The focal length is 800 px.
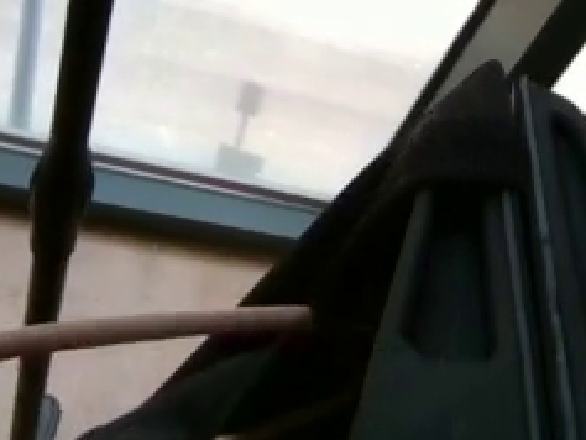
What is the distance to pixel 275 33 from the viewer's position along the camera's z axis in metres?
1.29

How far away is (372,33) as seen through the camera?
1258mm

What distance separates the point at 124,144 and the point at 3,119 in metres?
0.20

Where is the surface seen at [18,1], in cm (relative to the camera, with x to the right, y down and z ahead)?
(-42.4, -34.5, 132.4)

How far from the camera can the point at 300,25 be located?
50.21 inches

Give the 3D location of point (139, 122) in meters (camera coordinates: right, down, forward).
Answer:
(-0.263, -0.172, 1.470)

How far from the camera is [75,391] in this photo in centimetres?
123.5

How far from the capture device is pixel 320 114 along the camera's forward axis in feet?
4.68

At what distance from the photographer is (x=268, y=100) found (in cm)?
141.4

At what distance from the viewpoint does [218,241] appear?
4.886 ft

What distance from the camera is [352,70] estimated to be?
133.0 centimetres

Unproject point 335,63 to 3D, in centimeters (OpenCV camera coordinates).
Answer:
(7.0, -25.9, 132.8)

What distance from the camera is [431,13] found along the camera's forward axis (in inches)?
47.29
